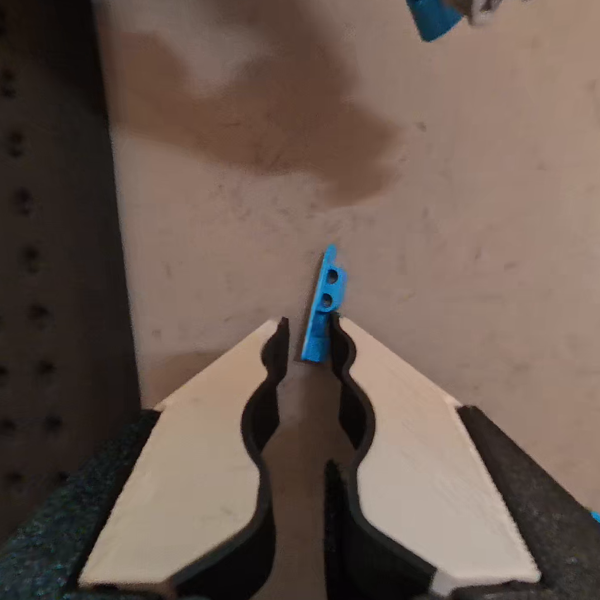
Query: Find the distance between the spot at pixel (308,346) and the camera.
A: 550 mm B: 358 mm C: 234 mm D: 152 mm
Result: D
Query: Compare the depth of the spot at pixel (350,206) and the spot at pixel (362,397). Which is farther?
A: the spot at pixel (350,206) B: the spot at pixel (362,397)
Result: A
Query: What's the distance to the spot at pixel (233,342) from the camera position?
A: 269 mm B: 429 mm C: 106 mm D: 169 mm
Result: D
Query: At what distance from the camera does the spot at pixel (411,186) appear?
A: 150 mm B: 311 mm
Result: A
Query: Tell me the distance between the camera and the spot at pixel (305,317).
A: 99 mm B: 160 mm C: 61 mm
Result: B
